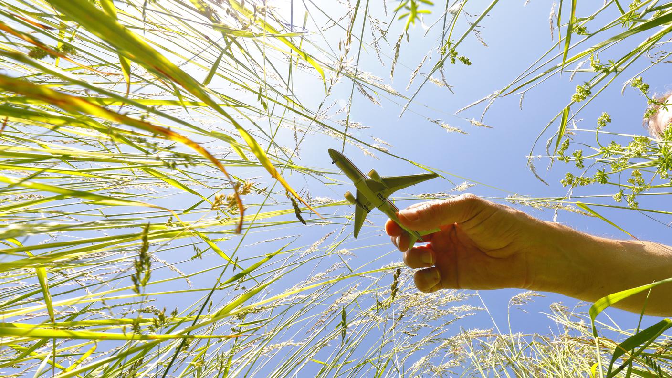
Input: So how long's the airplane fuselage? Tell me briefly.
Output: End to end, the airplane fuselage spans about 95mm.
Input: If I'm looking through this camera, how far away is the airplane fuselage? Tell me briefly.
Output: The airplane fuselage lies at roughly 296mm from the camera.
